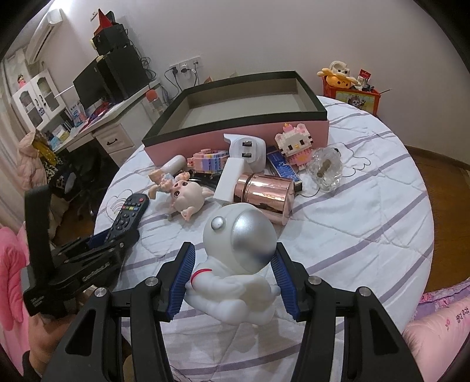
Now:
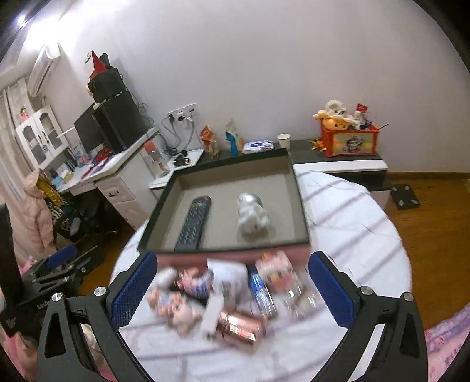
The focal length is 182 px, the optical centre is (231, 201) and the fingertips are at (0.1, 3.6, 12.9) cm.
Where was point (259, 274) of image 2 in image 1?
[280, 147]
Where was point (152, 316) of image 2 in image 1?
[147, 215]
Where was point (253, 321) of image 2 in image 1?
[280, 182]
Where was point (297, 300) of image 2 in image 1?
[322, 174]
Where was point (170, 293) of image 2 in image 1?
[176, 175]
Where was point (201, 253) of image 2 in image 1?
[216, 127]
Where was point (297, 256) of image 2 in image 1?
[317, 132]
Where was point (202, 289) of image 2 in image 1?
[216, 164]
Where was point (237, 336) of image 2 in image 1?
[262, 200]
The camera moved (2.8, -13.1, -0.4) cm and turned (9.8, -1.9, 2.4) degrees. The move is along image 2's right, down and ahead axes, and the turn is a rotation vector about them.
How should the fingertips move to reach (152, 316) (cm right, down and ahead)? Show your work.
Match in image 1: (147, 215)
Lens distortion: too large to triangulate
Depth ≈ 23.4 cm
Right of the camera ≈ -13.2 cm
Down from the camera ≈ 19.1 cm
From the fingertips = (right, down, depth) - fingertips = (-13.2, 19.1, 23.4) - (0.1, 3.6, 12.9) = (-13.3, 15.5, 10.5) cm
If I closed now, would that point be between the fingertips? no
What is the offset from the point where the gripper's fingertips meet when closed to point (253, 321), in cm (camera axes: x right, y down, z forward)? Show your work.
Match in image 1: (280, 182)
Lens distortion: too large to triangulate
Depth ≈ 17.2 cm
Right of the camera ≈ 2.5 cm
Down from the camera ≈ 13.6 cm
From the fingertips = (right, down, depth) - fingertips = (2.5, 13.6, 17.2) - (0.1, 3.6, 12.9) = (2.4, 10.0, 4.3) cm
If I closed now, would that point be between the fingertips? no
